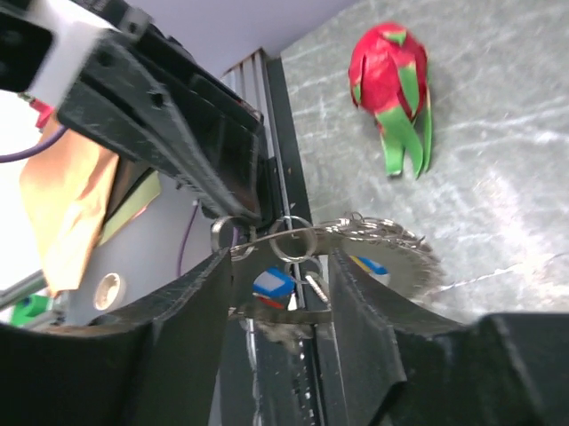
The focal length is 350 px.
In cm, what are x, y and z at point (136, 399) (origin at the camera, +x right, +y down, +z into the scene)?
(-2.9, 3.5, 6.4)

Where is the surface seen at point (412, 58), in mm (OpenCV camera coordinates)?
(129, -163, 368)

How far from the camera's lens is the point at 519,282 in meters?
0.300

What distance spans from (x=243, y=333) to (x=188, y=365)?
14.13 inches

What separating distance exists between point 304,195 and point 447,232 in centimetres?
19.2

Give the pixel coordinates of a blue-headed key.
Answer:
[274,284]

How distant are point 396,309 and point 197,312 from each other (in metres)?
0.052

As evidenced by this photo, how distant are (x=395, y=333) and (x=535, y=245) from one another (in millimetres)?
314

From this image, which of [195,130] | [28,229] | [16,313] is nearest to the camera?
[195,130]

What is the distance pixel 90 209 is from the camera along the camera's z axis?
71.8cm

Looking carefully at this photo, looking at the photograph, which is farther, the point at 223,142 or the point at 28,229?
the point at 28,229

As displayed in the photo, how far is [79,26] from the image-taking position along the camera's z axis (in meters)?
0.186

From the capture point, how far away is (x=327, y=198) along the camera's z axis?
0.451 m

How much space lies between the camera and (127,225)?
67.5 cm

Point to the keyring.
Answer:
(373, 240)

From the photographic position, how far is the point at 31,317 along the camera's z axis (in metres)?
0.723

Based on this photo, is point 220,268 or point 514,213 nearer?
point 220,268

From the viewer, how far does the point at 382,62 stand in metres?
0.375

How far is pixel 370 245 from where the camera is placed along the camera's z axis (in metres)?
0.175
